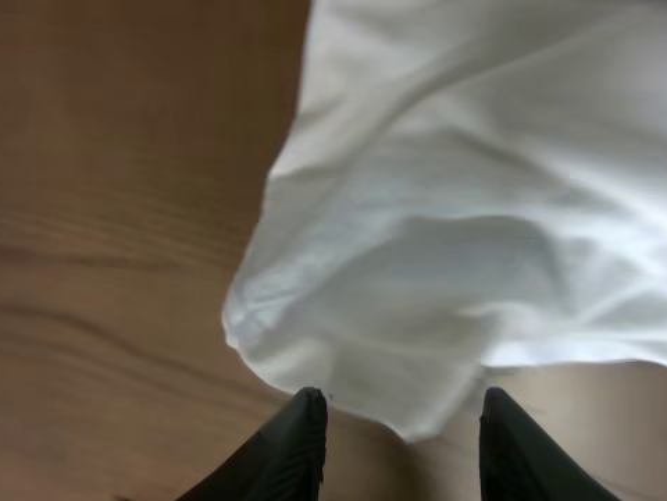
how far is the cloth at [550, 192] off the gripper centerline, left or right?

right: 6.0 centimetres

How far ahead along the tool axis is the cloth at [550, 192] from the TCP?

9.5 centimetres

